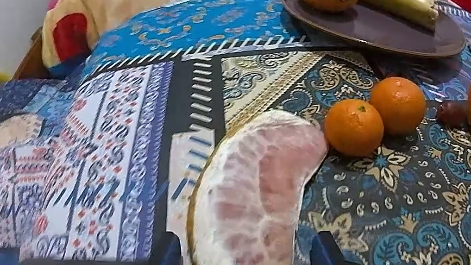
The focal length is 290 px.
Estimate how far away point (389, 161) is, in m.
0.152
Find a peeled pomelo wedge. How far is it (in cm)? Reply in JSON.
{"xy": [245, 204], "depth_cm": 11.7}
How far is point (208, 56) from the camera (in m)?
0.223
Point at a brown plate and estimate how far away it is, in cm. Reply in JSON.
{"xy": [363, 24], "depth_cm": 24.1}
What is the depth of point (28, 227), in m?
0.222
